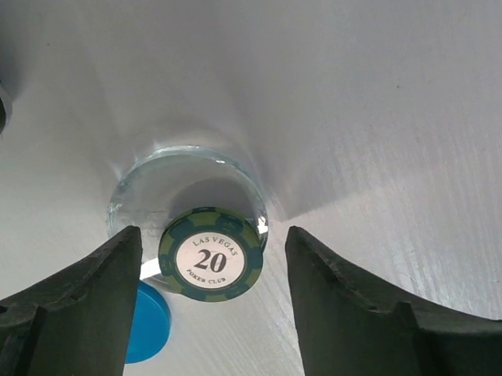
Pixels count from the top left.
left/right shift for the blue token at [148, 335] = 1.2 inches left
